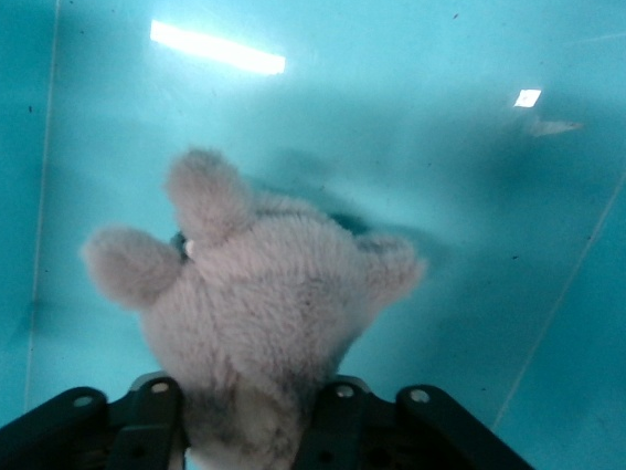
Comparing the blue container at (x=428, y=89) with the plush toy at (x=254, y=303), the fingertips are nearer to the plush toy.
